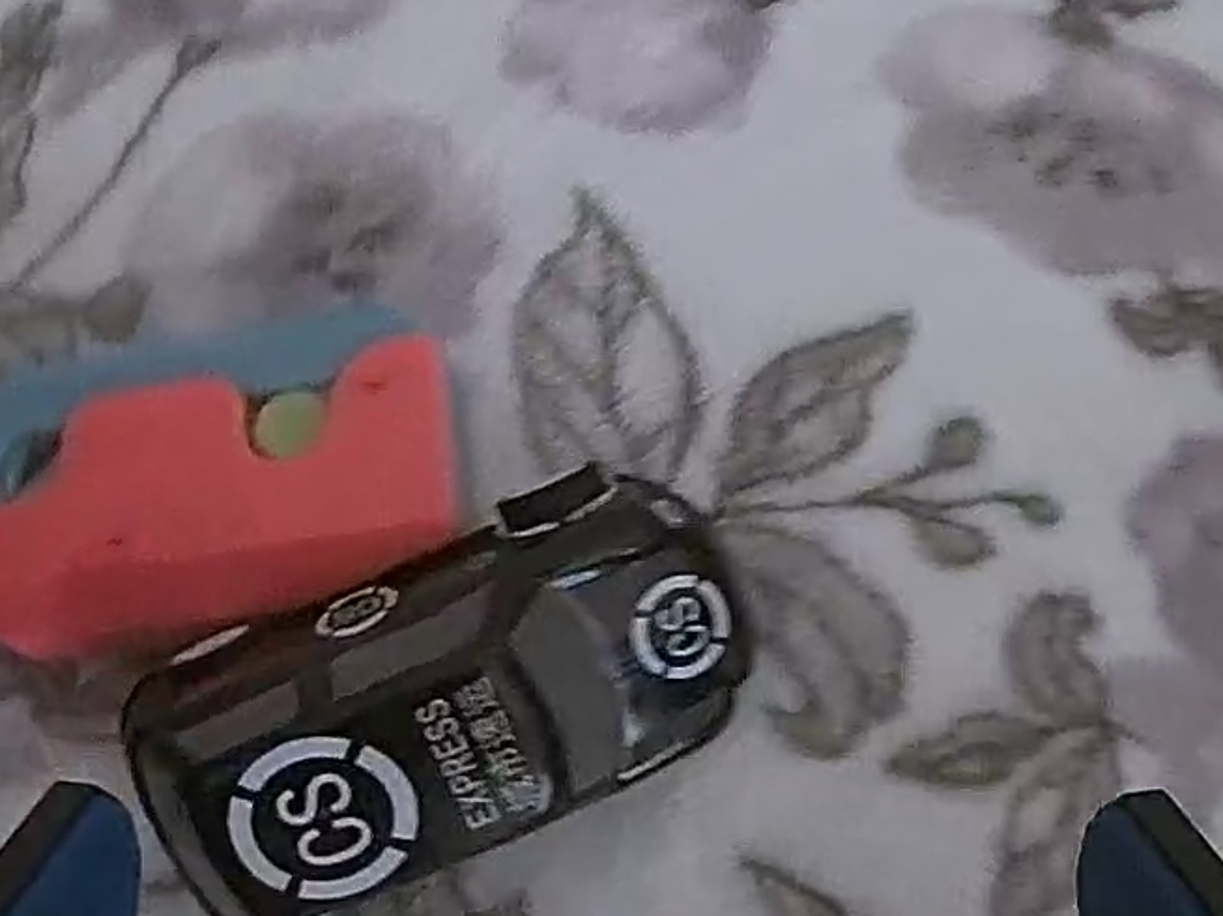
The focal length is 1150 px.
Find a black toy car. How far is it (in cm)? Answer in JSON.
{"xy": [438, 724], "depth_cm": 10.9}
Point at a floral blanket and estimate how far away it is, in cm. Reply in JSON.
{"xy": [763, 40], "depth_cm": 18.6}
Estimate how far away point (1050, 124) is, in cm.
17.6
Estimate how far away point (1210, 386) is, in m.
0.155
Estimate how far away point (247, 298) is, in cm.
16.9
